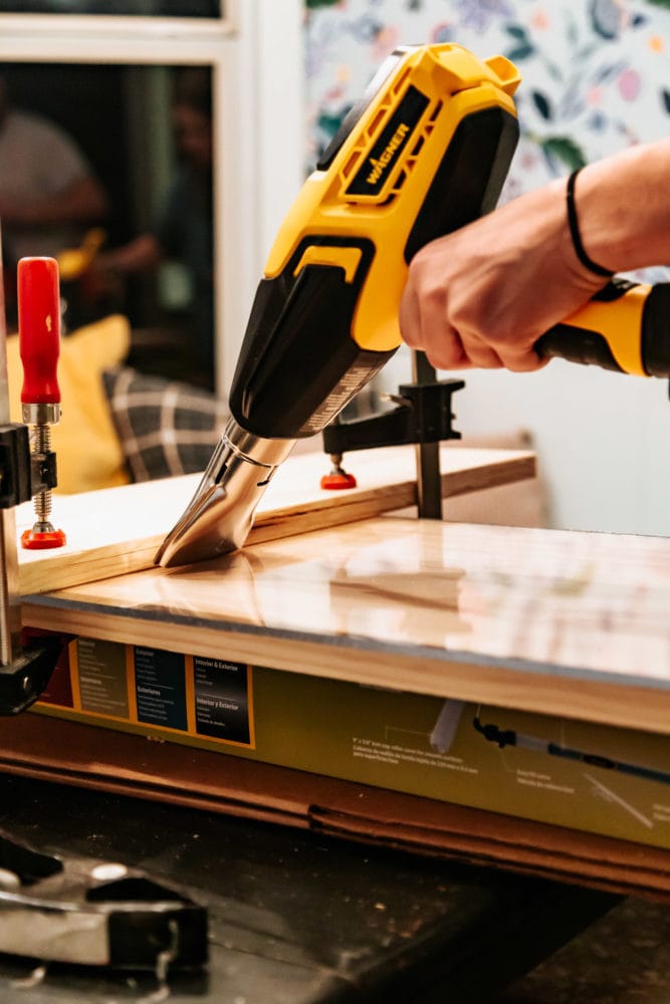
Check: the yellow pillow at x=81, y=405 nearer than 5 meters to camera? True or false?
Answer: True.
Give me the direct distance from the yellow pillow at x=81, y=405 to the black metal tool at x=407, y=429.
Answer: ~1.40 meters.
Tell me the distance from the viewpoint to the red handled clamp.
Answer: ~1.29 meters.
